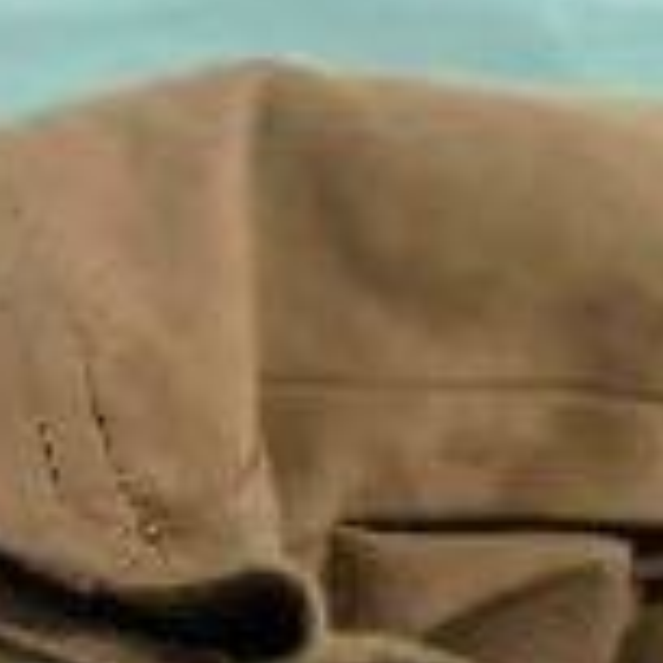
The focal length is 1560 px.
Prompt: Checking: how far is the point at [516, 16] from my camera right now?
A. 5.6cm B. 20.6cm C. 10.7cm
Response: B. 20.6cm

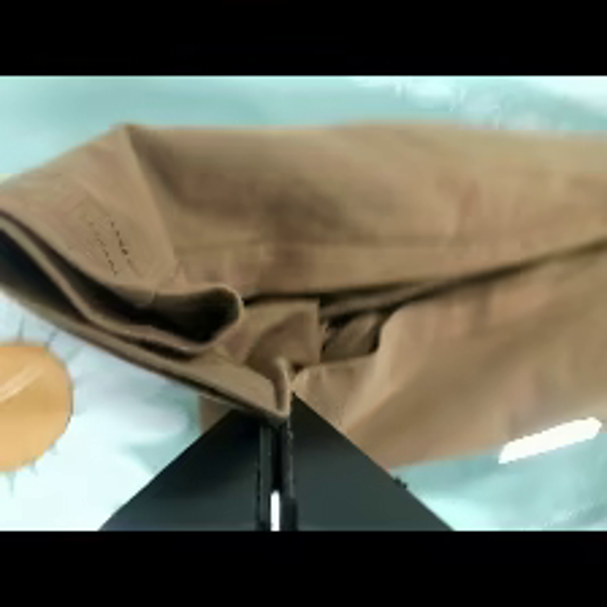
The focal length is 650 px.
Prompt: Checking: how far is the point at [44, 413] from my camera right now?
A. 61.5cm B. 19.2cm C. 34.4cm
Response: B. 19.2cm

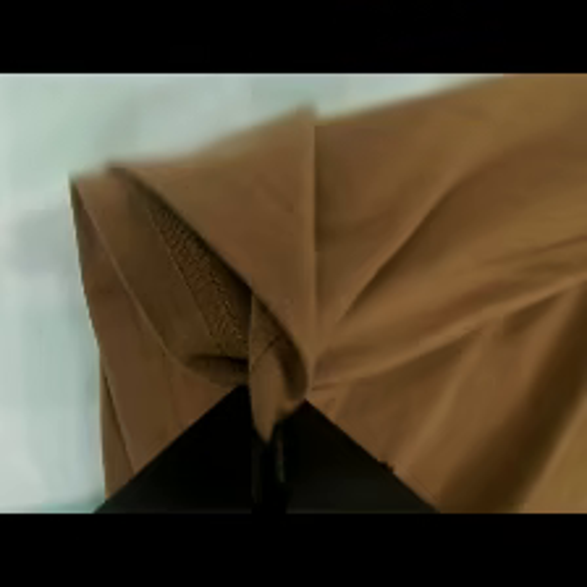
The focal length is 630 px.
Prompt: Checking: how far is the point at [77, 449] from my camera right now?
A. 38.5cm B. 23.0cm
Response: B. 23.0cm

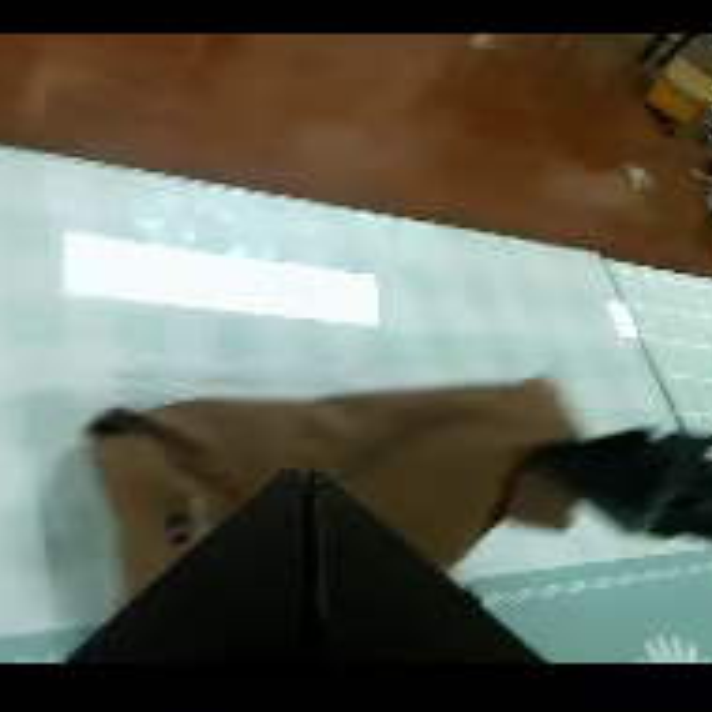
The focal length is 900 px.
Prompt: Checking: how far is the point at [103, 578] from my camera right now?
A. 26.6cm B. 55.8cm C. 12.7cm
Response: B. 55.8cm

